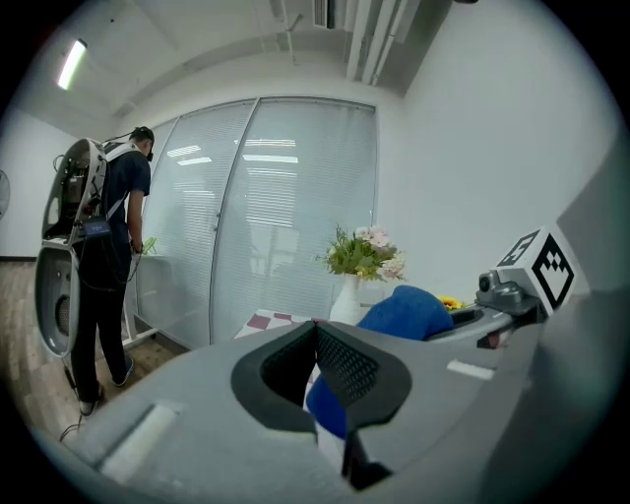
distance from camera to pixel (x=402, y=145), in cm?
~91.8 cm
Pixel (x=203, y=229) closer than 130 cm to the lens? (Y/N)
Y
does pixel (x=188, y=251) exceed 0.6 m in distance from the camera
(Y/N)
Y
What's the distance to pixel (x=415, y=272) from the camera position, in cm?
~71.0 cm
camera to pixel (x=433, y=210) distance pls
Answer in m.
~0.644 m
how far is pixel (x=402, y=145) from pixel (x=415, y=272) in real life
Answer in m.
~0.975 m
